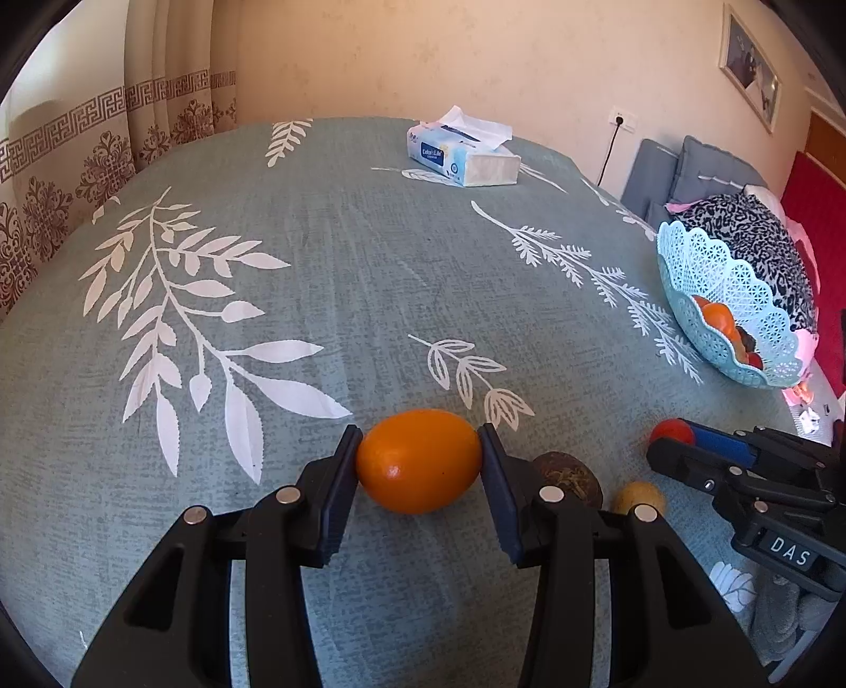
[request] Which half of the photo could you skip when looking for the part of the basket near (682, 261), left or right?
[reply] Left
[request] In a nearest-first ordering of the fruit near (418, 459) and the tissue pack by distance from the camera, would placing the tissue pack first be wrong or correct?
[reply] Wrong
